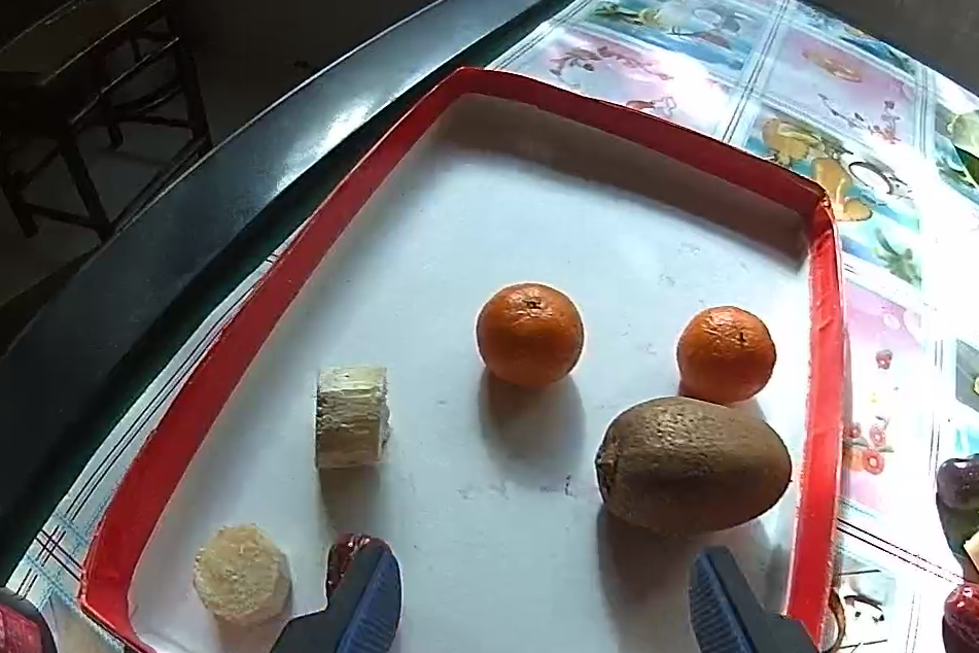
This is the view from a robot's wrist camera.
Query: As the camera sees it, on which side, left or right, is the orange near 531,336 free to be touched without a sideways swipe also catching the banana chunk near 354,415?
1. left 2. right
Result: 2.
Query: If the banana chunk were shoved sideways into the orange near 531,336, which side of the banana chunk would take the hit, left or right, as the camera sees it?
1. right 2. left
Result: 1.
